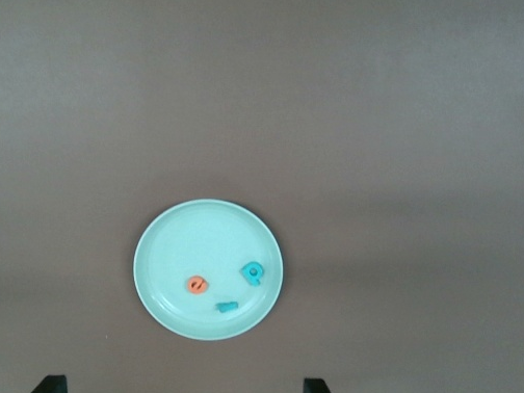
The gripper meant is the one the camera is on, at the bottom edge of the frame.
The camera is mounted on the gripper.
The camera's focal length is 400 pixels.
Lining my fingers up with the mint-green plate at (207,238) takes a sideways move of 3 mm right.
To be level with the mint-green plate at (207,238), the gripper must still advance 385 mm.
To face the mint-green plate at (207,238) head-on, the arm should shift in its camera frame up.
